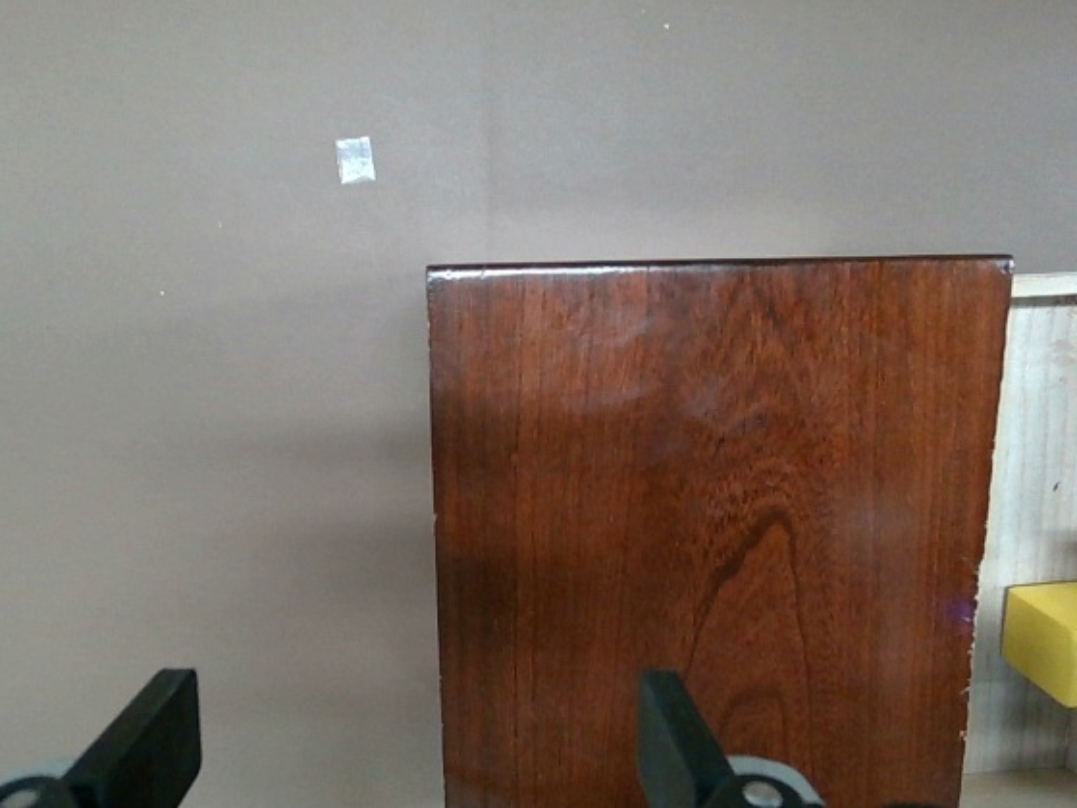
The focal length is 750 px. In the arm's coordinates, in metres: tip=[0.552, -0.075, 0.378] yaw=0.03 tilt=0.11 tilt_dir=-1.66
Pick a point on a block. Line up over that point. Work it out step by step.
Block: at (1043, 641)
Where the gripper would land: (448, 468)
Gap right in the picture ≈ 0.329 m
Gap up in the picture ≈ -0.126 m
Picture right, in the arm's axes = (cos(yaw), sin(yaw)) = (cos(0.03), sin(0.03)) = (1.000, 0.030)
Picture up, in the arm's axes = (-sin(yaw), cos(yaw)) = (-0.030, 1.000)
Move = gap right × picture right + gap up × picture up = 0.329 × (1.000, 0.030) + (-0.126) × (-0.030, 1.000) = (0.333, -0.116) m
Goal = tip + move = (0.552, -0.075) + (0.333, -0.116) = (0.885, -0.191) m
Length of the move = √(0.333² + (-0.116)²) = 0.353 m
Lined up before the move (within 0.02 m)? 0.353 ≥ 0.02, so no
